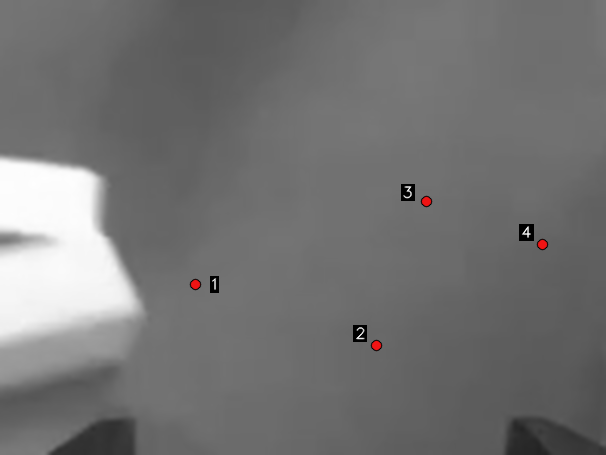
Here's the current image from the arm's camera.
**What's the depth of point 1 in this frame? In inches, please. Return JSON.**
{"answer_in": 12.9}

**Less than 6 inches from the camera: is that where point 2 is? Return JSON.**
{"answer": false}

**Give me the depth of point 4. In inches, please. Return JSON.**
{"answer_in": 15.6}

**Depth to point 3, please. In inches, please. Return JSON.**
{"answer_in": 15.3}

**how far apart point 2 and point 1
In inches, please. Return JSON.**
{"answer_in": 2.5}

